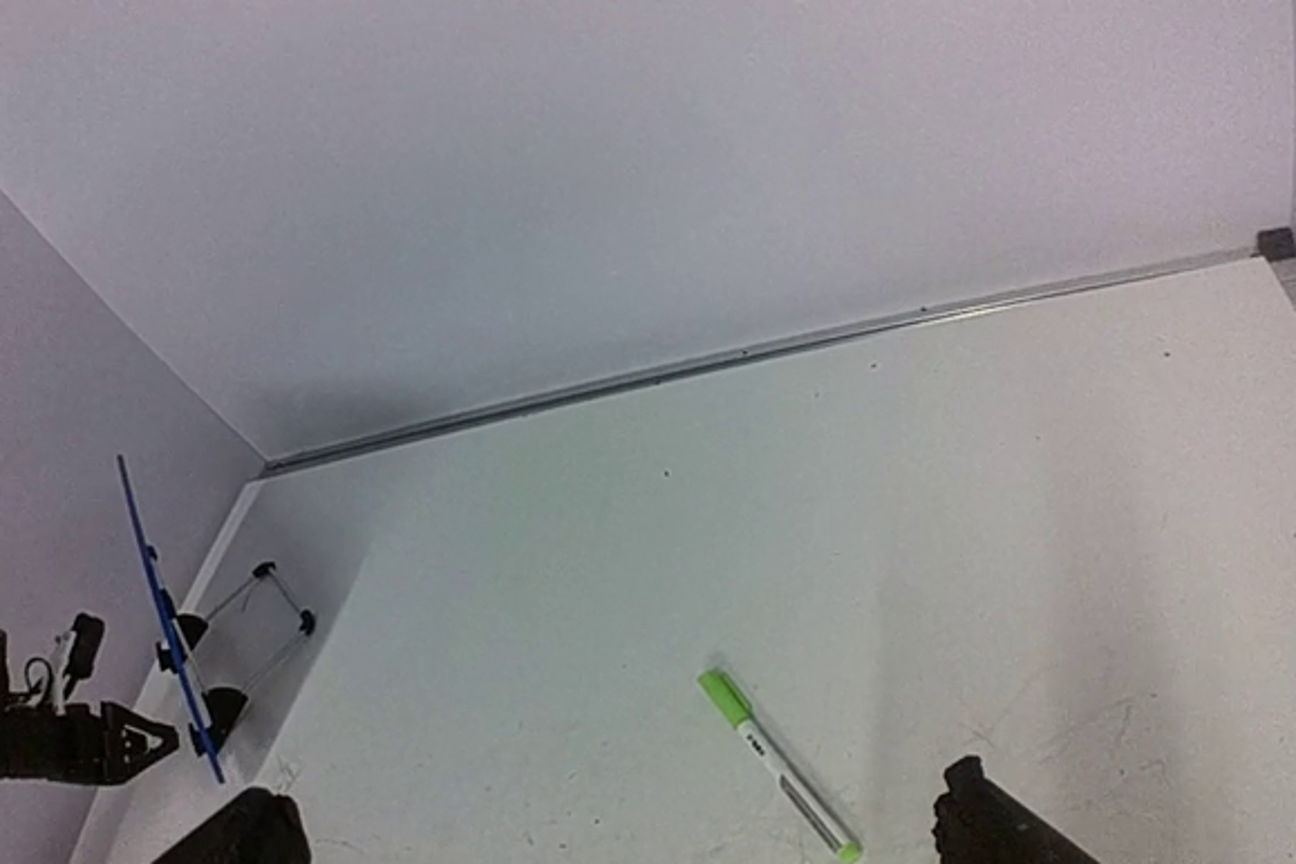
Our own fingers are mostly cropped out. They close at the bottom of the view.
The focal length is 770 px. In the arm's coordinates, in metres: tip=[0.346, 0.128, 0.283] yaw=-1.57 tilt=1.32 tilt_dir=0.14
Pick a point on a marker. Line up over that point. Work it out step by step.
Marker: pixel (780, 764)
Spot straight below the gripper: below the picture
Error right in the picture ≈ -0.052 m
Error up in the picture ≈ 0.129 m
Picture right, in the arm's axes = (cos(yaw), sin(yaw)) = (cos(-1.57), sin(-1.57)) = (0.001, -1.000)
Picture up, in the arm's axes = (-sin(yaw), cos(yaw)) = (1.000, 0.001)
Move = error right × picture right + error up × picture up = -0.052 × (0.001, -1.000) + 0.129 × (1.000, 0.001) = (0.129, 0.052) m
New position = tip + move = (0.346, 0.128) + (0.129, 0.052) = (0.475, 0.180) m
Distance to move = √(0.129² + 0.052²) = 0.139 m
Already lined up (within 0.02 m)? 0.139 ≥ 0.02, so no
